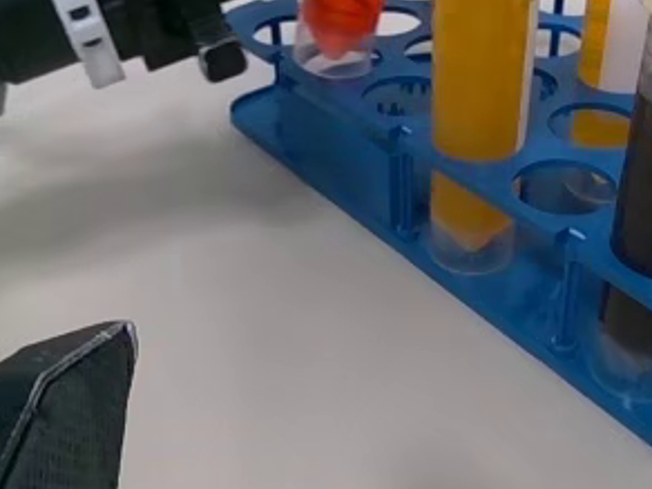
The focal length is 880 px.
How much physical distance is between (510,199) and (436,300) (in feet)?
0.146

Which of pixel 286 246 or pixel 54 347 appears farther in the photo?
pixel 286 246

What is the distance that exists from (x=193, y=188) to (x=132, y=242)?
0.039 m

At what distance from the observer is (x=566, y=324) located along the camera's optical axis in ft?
0.781

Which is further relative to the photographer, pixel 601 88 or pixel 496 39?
pixel 601 88

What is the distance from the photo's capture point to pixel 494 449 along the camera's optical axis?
0.220 meters

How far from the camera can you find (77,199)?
0.324 m

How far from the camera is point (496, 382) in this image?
9.51 inches

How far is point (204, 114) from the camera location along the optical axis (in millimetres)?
376

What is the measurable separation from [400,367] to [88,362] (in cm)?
17.0

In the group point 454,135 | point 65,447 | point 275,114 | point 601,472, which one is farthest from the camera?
point 275,114

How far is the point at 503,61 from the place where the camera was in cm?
24.7

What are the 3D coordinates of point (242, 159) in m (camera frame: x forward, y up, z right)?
(0.345, 0.033, -0.033)

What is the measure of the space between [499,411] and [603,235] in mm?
54

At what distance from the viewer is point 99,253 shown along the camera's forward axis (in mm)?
295

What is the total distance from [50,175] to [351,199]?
0.120 meters

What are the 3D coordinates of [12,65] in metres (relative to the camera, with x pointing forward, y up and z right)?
(0.250, 0.050, -0.088)

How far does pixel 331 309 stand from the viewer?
26.9cm

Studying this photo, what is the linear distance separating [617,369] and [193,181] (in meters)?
0.171

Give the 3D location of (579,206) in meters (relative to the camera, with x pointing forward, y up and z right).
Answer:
(0.253, 0.011, 0.072)

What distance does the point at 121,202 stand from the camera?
323 mm

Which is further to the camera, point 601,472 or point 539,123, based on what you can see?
point 539,123

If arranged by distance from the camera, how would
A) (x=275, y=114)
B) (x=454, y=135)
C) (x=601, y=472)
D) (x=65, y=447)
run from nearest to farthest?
(x=65, y=447), (x=601, y=472), (x=454, y=135), (x=275, y=114)
